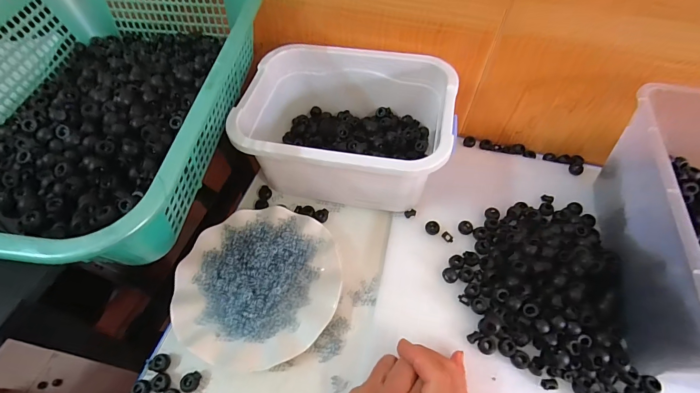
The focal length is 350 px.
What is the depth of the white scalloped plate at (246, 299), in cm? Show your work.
Edge pixels: (174, 286), (342, 286)
Physical size ≈ 19.2 cm
Apparent size = 342 − 174 = 168 px
Depth = focal length × physical size / apparent size = 350 × 19.2 / 168 = 40.0 cm
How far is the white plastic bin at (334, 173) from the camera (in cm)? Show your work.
Edge pixels: (226, 128), (453, 128)
Physical size ≈ 29.8 cm
Apparent size = 453 − 226 = 227 px
Depth = focal length × physical size / apparent size = 350 × 29.8 / 227 = 45.9 cm
